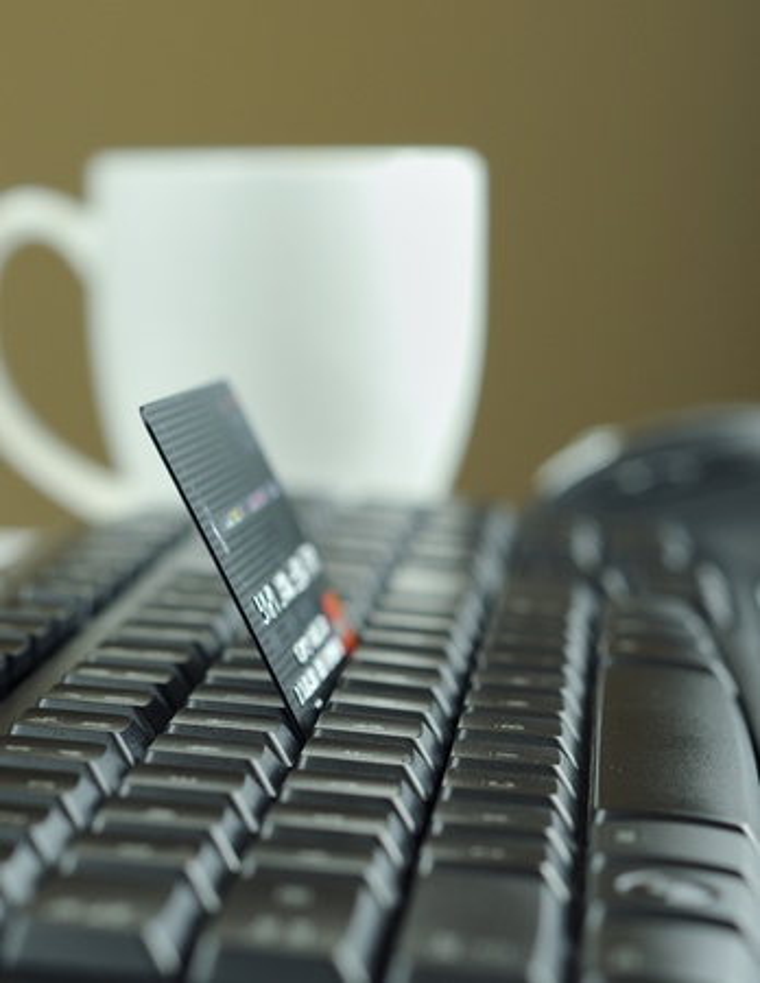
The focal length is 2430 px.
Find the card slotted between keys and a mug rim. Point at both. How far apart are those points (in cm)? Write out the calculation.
Card slotted between keys: pixel (254, 540), depth ≈ 37.3 cm
Mug rim: pixel (278, 158), depth ≈ 50.1 cm
Difference across the image ≈ 7.6 cm
Depth difference = 50.1 − 37.3 = 12.8 cm
Straight-line distance = √(difference across the image² + depth difference²) = √(7.6² + 12.8²) = 14.9 cm
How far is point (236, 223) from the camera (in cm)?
49.8
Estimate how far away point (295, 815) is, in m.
0.327
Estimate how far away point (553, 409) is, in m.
0.668
